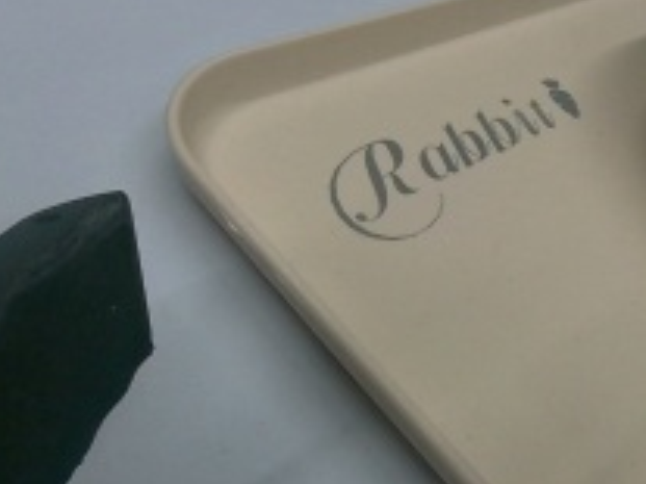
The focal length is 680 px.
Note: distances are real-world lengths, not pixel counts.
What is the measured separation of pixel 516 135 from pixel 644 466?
0.340 feet

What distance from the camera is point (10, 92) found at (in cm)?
18.0

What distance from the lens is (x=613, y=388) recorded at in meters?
0.14

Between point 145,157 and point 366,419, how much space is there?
0.09m

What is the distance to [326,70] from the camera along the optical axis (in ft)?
0.66

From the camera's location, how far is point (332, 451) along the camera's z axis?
4.85 inches

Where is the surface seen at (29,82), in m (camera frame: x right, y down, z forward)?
(-0.073, -0.040, 0.183)

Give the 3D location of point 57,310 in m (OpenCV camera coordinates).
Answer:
(-0.026, 0.007, 0.072)

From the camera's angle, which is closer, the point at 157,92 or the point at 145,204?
the point at 145,204

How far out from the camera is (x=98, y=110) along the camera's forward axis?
7.08 inches

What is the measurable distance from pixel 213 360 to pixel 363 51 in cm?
11.3

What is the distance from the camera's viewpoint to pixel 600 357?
0.14 m

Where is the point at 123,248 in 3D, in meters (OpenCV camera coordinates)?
(-0.023, 0.001, 0.083)

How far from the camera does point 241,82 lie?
185mm

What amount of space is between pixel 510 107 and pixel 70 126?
12.3cm

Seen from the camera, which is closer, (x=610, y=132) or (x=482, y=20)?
(x=610, y=132)

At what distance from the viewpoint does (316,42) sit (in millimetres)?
196

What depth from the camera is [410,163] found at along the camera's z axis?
180 millimetres

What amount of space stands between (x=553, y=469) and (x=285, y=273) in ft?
0.21

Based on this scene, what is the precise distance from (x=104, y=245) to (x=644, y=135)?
0.592ft

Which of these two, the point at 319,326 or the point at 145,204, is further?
the point at 145,204

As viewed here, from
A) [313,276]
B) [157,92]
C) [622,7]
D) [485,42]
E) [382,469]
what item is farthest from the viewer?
[622,7]

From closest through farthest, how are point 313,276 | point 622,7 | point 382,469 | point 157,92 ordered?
point 382,469
point 313,276
point 157,92
point 622,7
